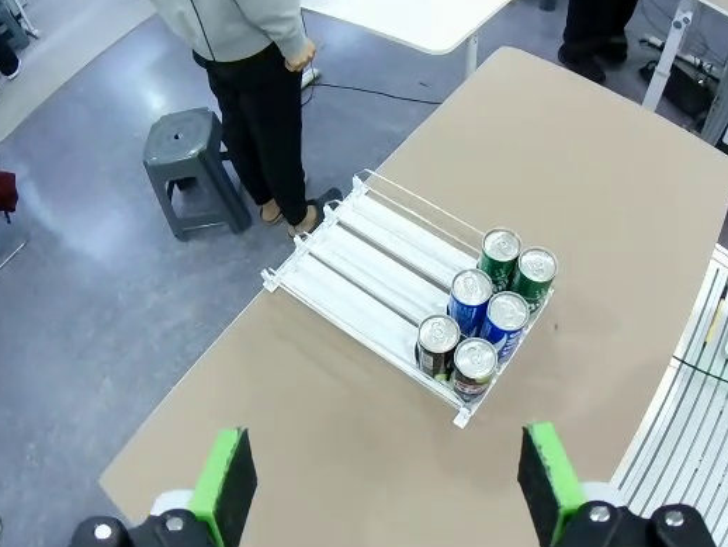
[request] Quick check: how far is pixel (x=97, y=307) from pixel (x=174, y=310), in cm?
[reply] roughly 36.9 centimeters
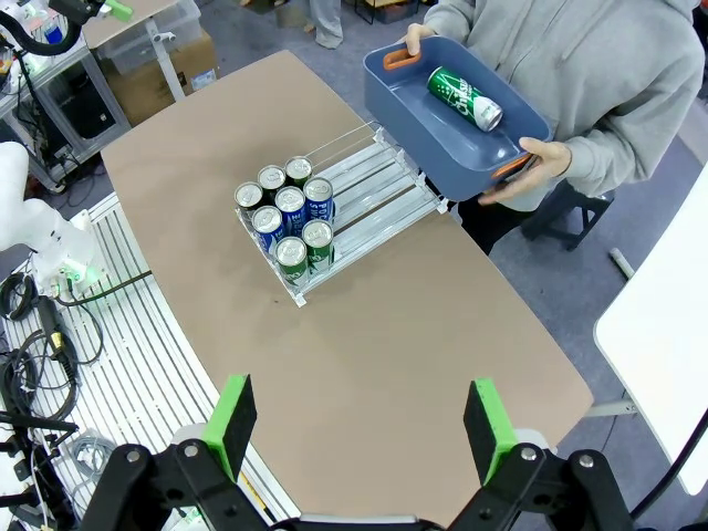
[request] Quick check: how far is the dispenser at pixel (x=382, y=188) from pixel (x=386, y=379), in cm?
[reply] roughly 40.2 centimeters
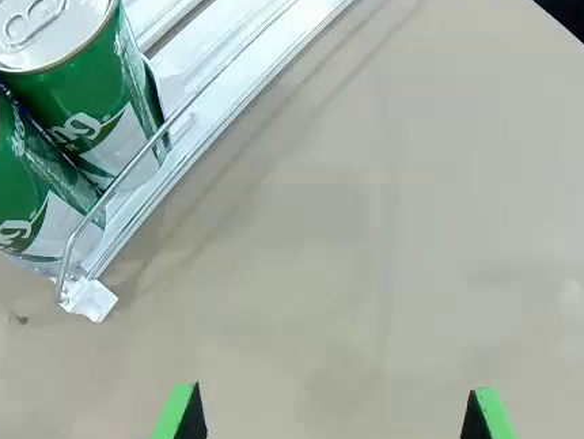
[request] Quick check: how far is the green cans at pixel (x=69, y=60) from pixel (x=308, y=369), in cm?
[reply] roughly 19.4 centimeters
